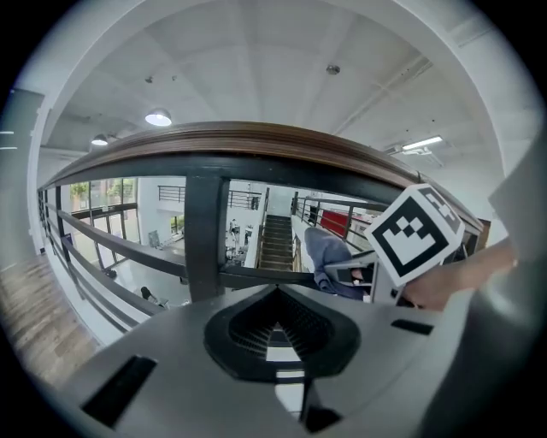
Question: How far back from the lens is the spot at pixel 315,103?
Answer: Approx. 2.68 m

Question: Which is the closer of the two, the spot at pixel 232,205 or the spot at pixel 330,110?
Answer: The spot at pixel 330,110

Question: Less than 2 m from the camera: is that where the spot at pixel 277,220 is? Yes or no?
Answer: No

Question: How far does the camera sit from the spot at pixel 238,211?
Answer: Approx. 6.22 m

